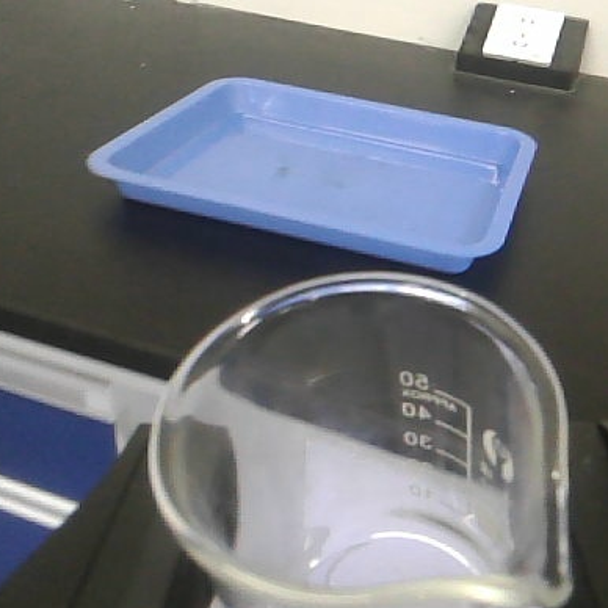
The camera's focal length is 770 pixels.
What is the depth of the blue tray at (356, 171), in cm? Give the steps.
Physical size ≈ 32.7 cm
Edges: (144, 122), (514, 208)
Size in pixels = √((514 − 144)² + (208 − 122)²) = 380 px
Depth = focal length × physical size ÷ size in pixels = 770 × 32.7 ÷ 380 = 66.3 cm
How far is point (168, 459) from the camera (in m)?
0.10
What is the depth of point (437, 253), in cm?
53.8
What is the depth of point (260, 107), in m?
0.79
